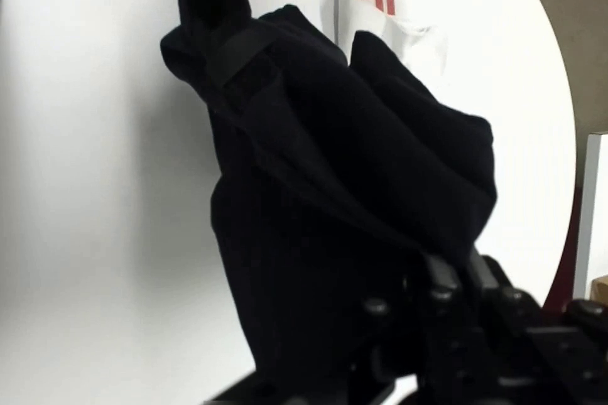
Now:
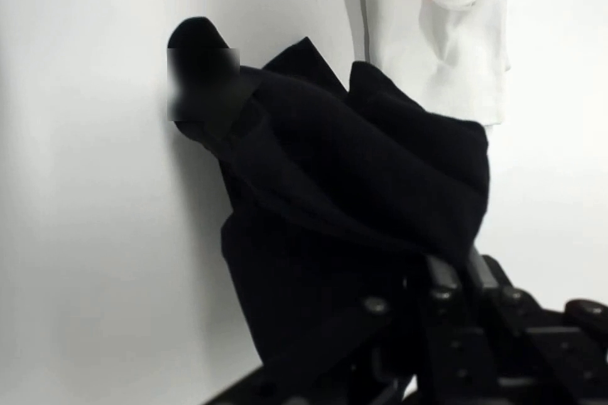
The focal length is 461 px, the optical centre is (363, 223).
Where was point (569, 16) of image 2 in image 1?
[504, 42]
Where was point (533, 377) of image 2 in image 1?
on the gripper
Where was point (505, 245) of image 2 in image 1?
hidden
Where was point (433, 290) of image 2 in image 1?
on the gripper
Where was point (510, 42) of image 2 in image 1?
[454, 60]
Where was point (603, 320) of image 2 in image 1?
on the gripper
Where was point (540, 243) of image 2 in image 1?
hidden
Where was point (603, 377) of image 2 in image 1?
on the gripper
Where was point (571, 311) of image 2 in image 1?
on the gripper
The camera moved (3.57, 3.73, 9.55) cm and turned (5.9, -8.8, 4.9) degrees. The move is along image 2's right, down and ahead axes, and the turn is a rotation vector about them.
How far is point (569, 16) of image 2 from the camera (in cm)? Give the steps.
Same point in image 1: (504, 42)
Lens distortion: small
Without the rotation = (504, 42) rotated by (-5.9, 8.8, -4.9) degrees = (564, 72)
Parallax in y = 72 − 16 = 56 px
Pixels from centre = 72 − 223 = -151 px
Depth = (focal length × move down − pixels from centre × move ahead) / parallax = (461 × 3.73 − (-151) × 9.55) / 56 = (1719.53 − (-1442.05)) / 56 = 3161.58 / 56 = 56.5 cm
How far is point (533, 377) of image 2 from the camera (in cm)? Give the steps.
Same point in image 1: it moves with the camera, so can't triangulate
Estimated depth ≈ 10.1 cm
